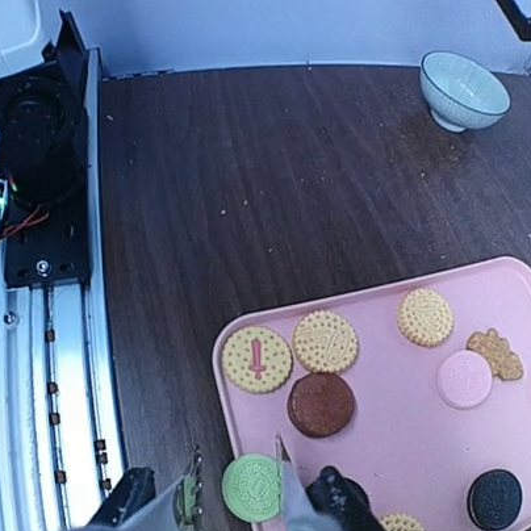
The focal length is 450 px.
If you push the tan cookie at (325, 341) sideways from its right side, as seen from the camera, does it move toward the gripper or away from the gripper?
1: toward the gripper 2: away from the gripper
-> 1: toward the gripper
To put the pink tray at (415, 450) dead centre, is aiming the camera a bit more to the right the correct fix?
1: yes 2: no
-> 1: yes
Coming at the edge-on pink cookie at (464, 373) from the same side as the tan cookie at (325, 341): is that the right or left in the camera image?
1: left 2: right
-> 1: left
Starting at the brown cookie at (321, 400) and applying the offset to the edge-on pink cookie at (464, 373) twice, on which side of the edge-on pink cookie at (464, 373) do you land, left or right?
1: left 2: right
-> 2: right
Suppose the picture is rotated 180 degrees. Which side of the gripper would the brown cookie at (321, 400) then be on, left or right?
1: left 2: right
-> 1: left
